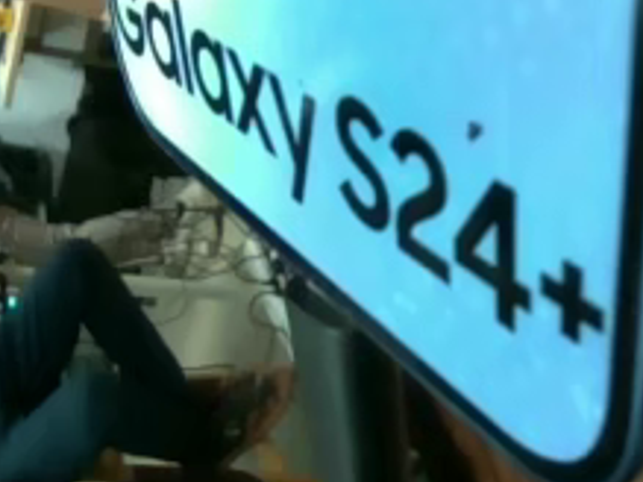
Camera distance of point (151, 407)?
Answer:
Roughly 205.4 cm from the viewpoint.
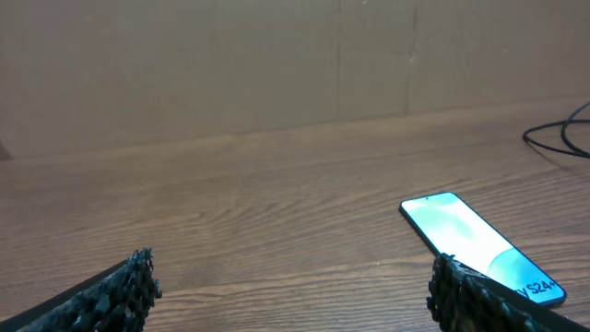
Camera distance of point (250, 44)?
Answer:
Roughly 53.6 cm from the viewpoint.
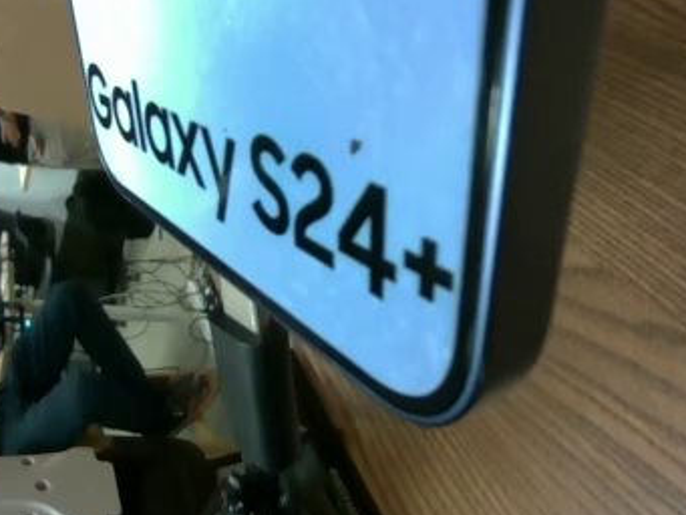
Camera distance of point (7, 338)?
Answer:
Roughly 235.3 cm from the viewpoint.
